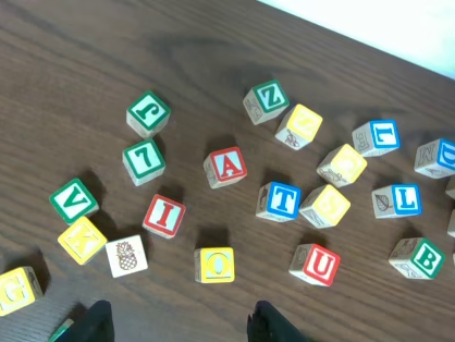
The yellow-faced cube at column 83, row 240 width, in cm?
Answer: Close to 2.9 centimeters.
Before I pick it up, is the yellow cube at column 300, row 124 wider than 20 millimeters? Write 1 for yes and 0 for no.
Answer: 1
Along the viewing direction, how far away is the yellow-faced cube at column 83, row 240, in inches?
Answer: Maybe 11.7 inches.
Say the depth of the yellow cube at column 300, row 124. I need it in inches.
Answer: 13.6 inches.
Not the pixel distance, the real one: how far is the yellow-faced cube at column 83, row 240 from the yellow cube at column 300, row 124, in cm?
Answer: Somewhere around 23.2 centimeters.
